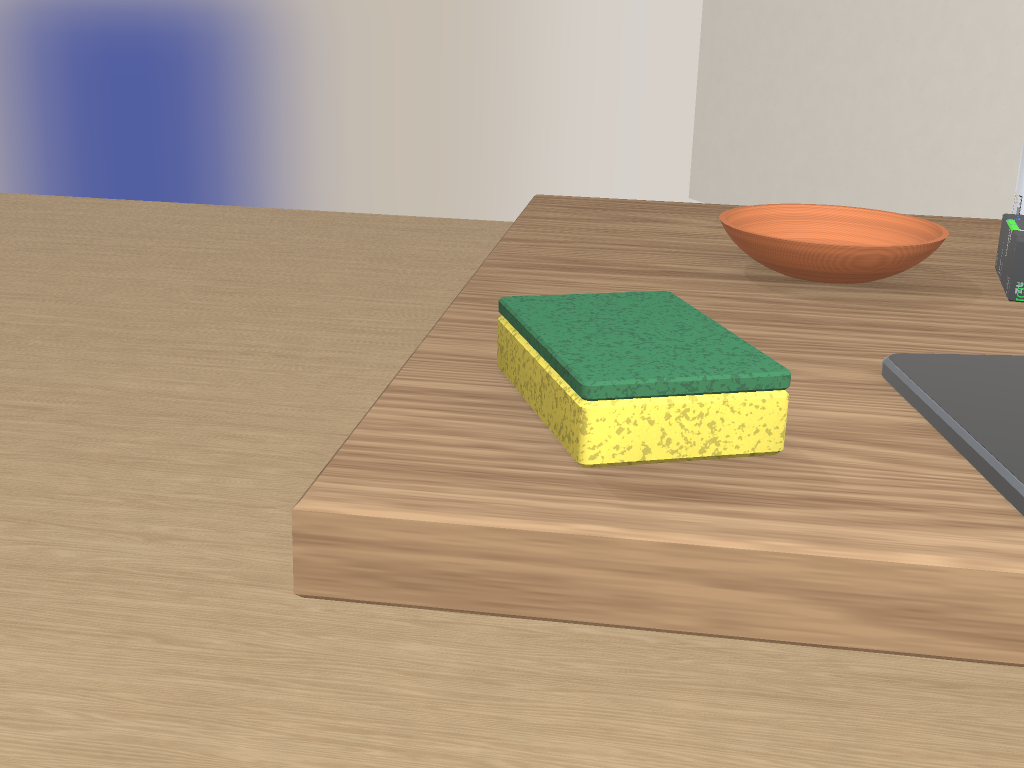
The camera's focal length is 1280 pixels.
[request] Report the depth value at pixel (452, 753). Give it in inches. Digits only.
[reply] 65.2
[request] Depth estimate for pixel (170, 681), please. Give it in inches. Digits only.
[reply] 70.9
[request] Out of pixel (91, 434) and the sponge seen at (641, 378), which is closer in?
[reply] sponge seen at (641, 378)
[request] ok so pixel (584, 322) and the bowl seen at (832, 230), which one is further away from the camera in this shot
[reply] bowl seen at (832, 230)
[request] Distance of pixel (907, 689) from the lens? Give it in inches. Digits only.
[reply] 72.4
[request] Find the distance between pixel (593, 379) and the camera. Give it in inches. Digits only.
[reply] 14.9
[request] Q: distance between the bowl seen at (832, 230) and the sponge seen at (641, 378)? Give it in inches. Digits only.
[reply] 13.6
[request] Estimate the real-world distance between pixel (170, 681) and pixel (907, 689). Give it in inches. Digits only.
[reply] 41.4
